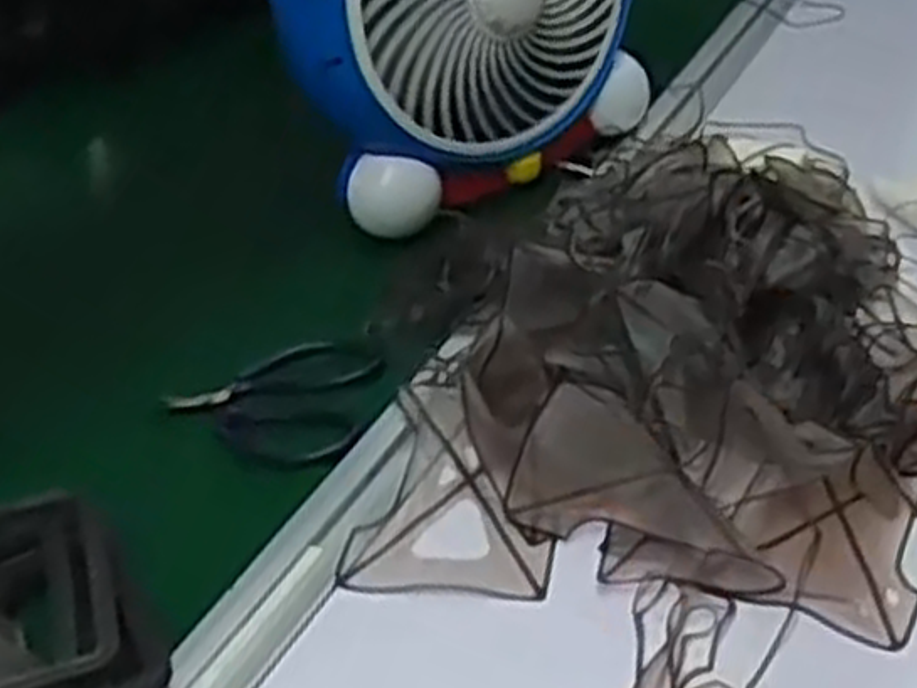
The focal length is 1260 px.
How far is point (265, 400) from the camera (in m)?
0.62
